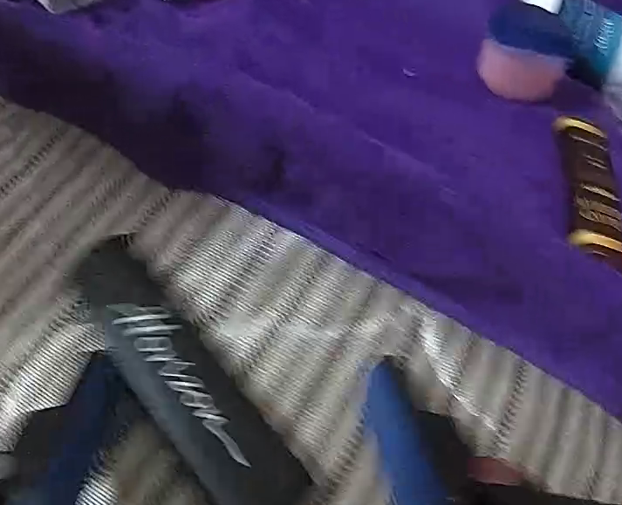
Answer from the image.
Tell me by how much pixel [17, 278] is farther from the camera than pixel [127, 491].
[1] 0.9 inches [2] 1.9 inches [3] 0.2 inches [4] 0.5 inches
Answer: 1
How far does the camera sit from pixel [20, 494]?
[1] 4.6 inches [2] 2.6 inches
Answer: 2
Range to pixel [524, 147]?
[1] 7.2 inches [2] 14.8 inches
Answer: 1
what is the distance from camera to pixel [17, 140] minus the distance to pixel [383, 185]
[1] 0.9 inches [2] 1.4 inches
Answer: 2
What's the camera depth reading for pixel [270, 439]?
[1] 4.3 inches [2] 2.2 inches [3] 8.4 inches [4] 16.3 inches
Answer: 1
What's the as-the-crow-flies distance from pixel [524, 147] to pixel [383, 185]?
[1] 5.4 inches [2] 3.6 inches
Answer: 2
